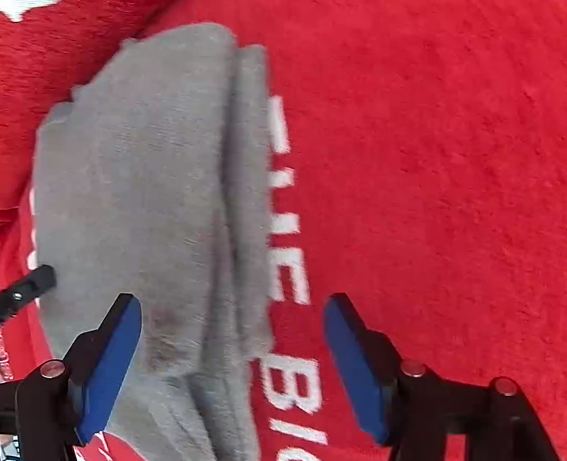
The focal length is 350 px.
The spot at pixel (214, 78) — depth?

15.1cm

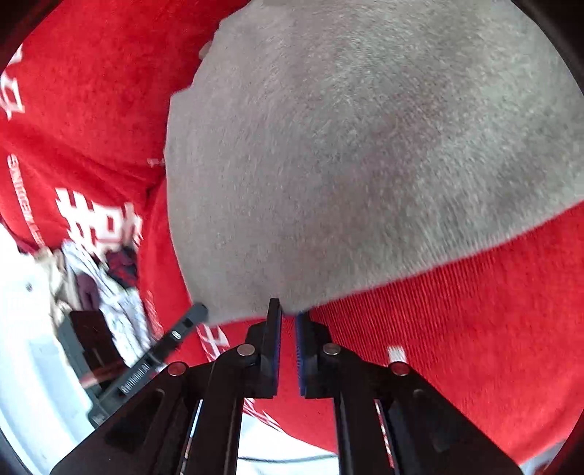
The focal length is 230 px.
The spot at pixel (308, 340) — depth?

8.3cm

